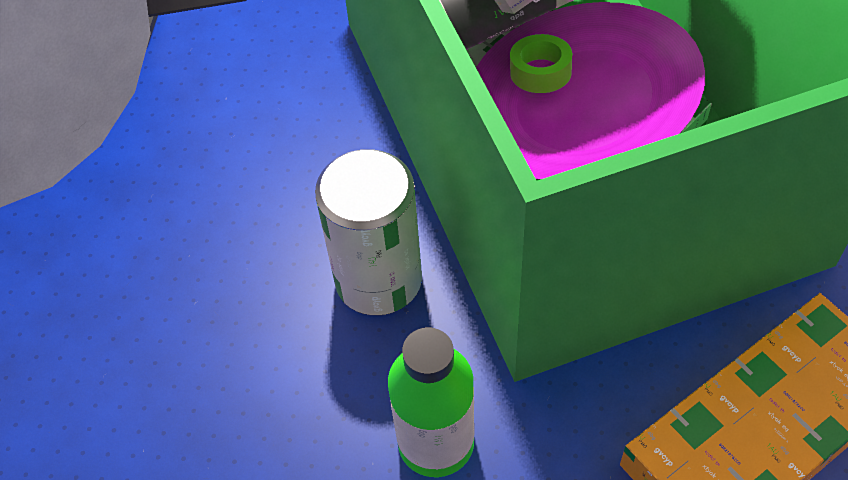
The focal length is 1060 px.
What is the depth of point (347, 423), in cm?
73.8
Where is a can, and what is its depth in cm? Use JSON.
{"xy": [371, 230], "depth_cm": 68.6}
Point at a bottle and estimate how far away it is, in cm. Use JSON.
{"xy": [432, 404], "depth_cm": 62.9}
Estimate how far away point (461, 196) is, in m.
0.721
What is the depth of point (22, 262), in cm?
82.4
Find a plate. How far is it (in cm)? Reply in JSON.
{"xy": [605, 89], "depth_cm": 82.1}
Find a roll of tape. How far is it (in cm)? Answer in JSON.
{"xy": [541, 75], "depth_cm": 81.3}
